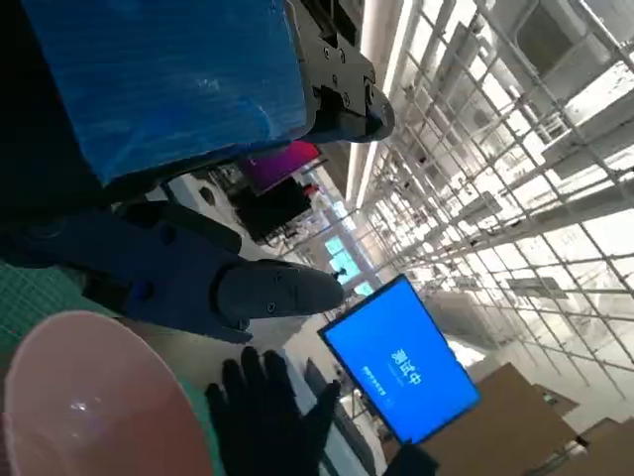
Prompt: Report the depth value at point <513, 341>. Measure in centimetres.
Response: The camera is 535.2 cm from point <513, 341>.

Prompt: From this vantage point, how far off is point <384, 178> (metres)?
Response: The camera is 6.163 m from point <384, 178>.

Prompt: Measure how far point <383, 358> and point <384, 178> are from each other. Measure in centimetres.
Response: Roughly 522.4 cm in a straight line.

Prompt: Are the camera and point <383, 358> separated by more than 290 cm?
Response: No

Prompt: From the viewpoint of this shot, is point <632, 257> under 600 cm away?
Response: Yes

